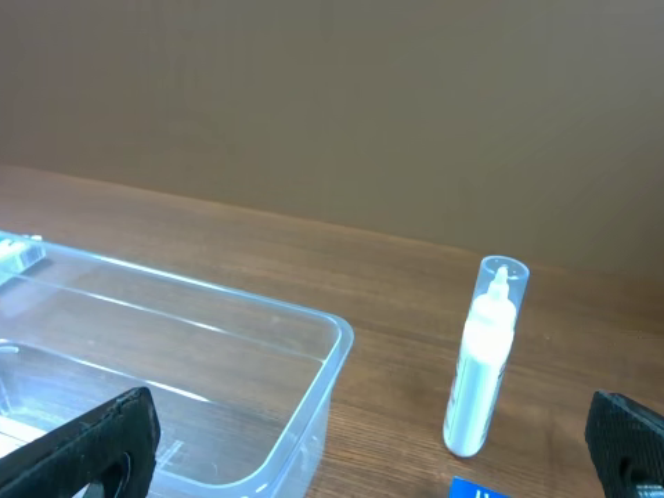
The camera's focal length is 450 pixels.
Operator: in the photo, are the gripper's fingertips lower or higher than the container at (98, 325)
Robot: The gripper's fingertips are lower in the photo.
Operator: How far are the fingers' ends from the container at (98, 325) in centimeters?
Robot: Around 38.7 centimeters, I'd say.
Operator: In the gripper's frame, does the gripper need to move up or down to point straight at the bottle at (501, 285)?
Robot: You'd move down.
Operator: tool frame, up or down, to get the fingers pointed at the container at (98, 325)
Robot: Shift down.
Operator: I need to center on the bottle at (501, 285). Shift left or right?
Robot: That's right.
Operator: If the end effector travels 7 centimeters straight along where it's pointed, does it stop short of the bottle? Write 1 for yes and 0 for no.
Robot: 1
